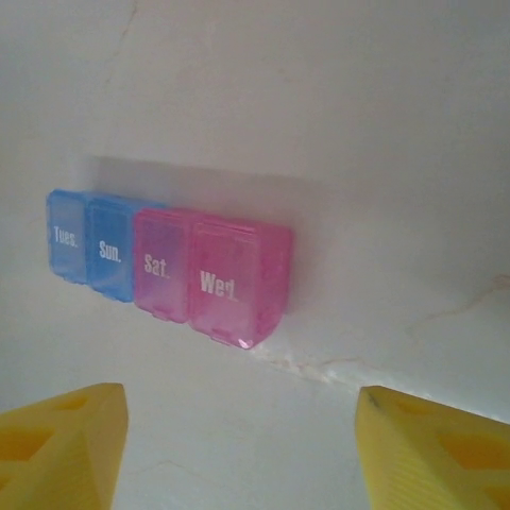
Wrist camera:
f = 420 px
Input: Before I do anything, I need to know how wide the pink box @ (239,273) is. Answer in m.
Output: Approximately 0.034m.
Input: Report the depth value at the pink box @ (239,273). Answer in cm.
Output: It's about 13.0cm away.
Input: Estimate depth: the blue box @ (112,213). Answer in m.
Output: Depth: 0.161m.
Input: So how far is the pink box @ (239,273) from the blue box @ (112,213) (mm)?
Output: Estimated: 62mm.
